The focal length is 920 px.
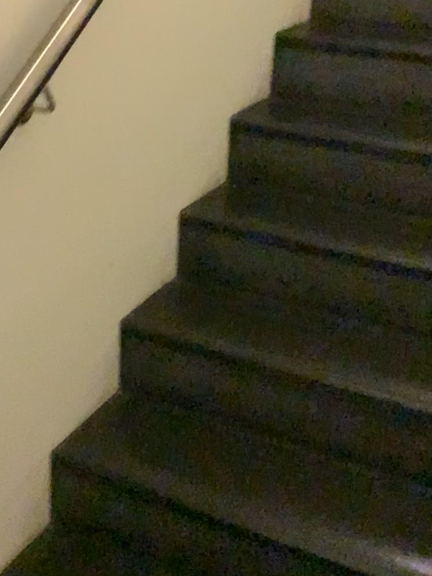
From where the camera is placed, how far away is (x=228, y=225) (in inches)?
83.6

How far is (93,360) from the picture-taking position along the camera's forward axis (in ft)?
6.21

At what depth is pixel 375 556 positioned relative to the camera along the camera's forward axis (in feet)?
5.28

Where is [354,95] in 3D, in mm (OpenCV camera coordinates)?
(348, -486, 2322)

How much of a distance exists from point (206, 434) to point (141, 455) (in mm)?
153

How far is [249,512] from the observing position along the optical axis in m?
1.71

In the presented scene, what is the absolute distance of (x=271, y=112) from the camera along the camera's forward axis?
235 centimetres

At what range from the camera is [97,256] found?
1.80m

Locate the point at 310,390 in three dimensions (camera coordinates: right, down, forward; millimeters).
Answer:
(189, 205, 1885)

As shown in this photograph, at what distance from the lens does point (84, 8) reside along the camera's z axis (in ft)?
4.95

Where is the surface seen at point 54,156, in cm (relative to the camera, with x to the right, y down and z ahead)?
(-28, -23, 156)

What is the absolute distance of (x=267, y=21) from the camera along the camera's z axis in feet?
7.62

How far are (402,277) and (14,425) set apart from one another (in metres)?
0.87

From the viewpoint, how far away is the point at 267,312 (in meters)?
2.04
